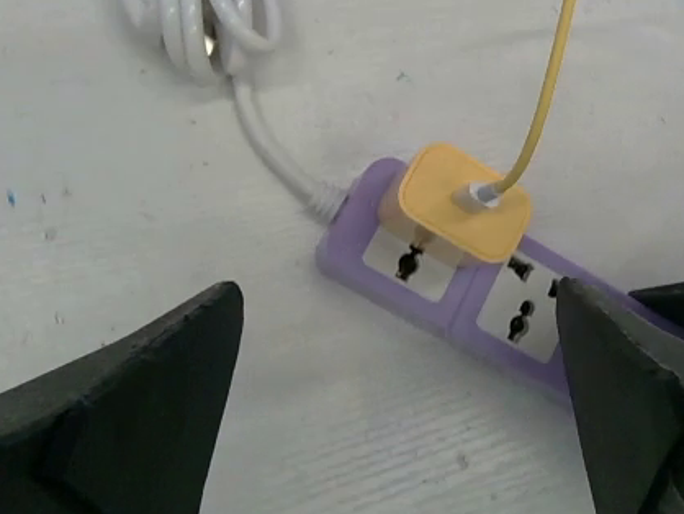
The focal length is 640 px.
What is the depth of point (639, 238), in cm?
29.9
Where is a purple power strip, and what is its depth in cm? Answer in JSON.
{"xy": [449, 318], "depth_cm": 24.1}
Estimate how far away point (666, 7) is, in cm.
32.7
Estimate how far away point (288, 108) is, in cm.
26.5
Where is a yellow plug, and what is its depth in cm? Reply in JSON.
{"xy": [419, 208], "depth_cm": 19.6}
